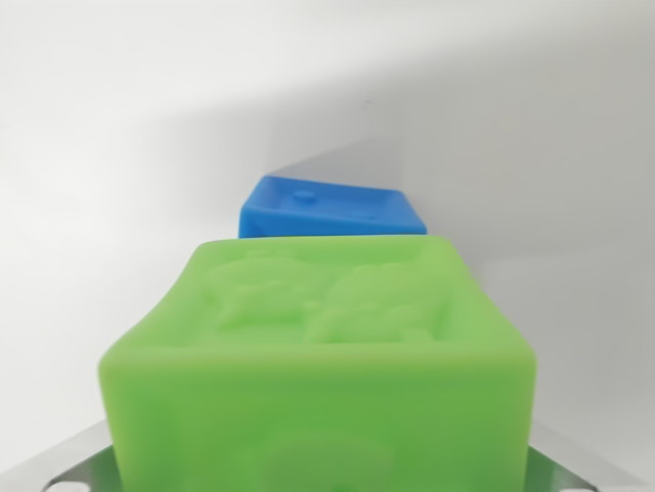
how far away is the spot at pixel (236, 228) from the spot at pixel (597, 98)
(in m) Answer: Roughly 0.138 m in a straight line.
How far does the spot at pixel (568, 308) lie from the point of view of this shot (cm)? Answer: That's 20.7 cm.
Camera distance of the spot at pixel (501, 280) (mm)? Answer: 204 mm, roughly.
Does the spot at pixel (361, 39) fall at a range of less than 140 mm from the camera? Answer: No.
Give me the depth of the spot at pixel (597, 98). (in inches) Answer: 7.3 in, roughly.
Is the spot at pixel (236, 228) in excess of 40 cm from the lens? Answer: No.
